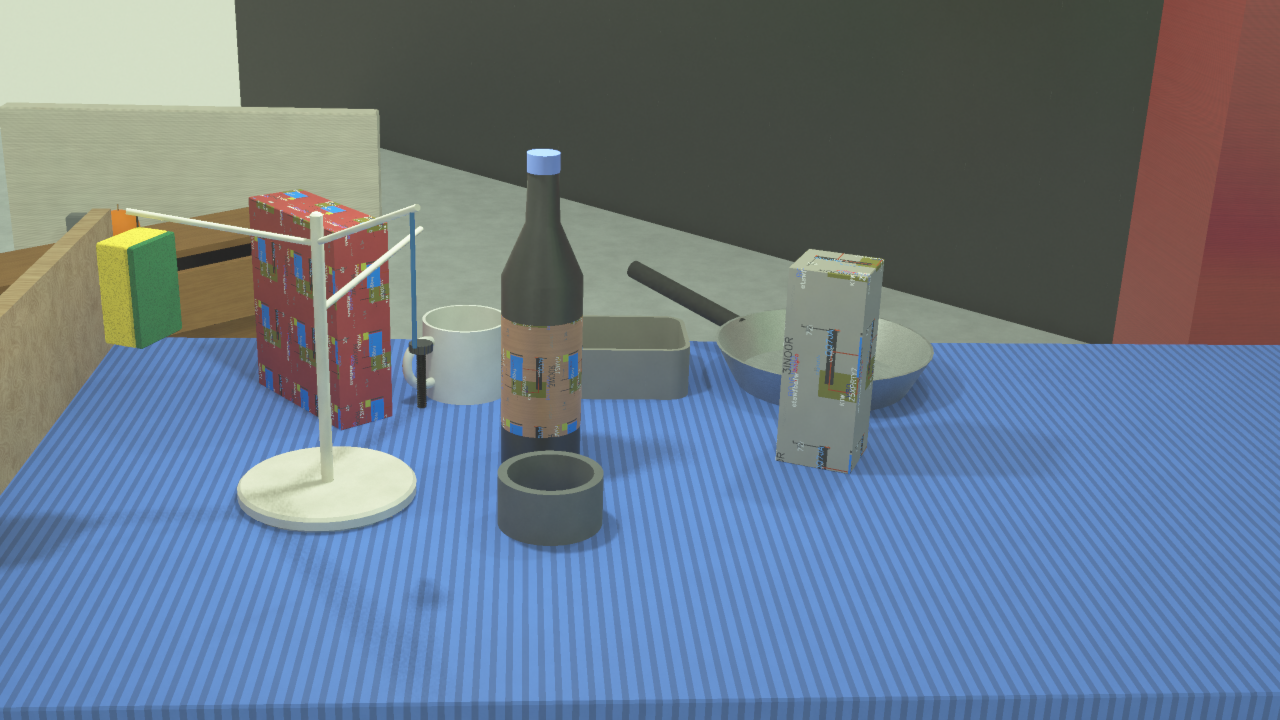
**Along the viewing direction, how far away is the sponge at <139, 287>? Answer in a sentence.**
As far as I can tell, the sponge at <139, 287> is 1.21 m from the camera.

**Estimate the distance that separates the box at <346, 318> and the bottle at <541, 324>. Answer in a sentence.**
The vector from the box at <346, 318> to the bottle at <541, 324> has a length of 0.22 m.

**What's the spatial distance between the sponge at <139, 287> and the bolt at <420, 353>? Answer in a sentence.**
The Euclidean distance from the sponge at <139, 287> to the bolt at <420, 353> measures 0.24 m.

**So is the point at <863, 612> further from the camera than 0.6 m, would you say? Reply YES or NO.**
YES

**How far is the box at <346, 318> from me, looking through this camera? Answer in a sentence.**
The distance from the camera to the box at <346, 318> comes out to 1.46 m.

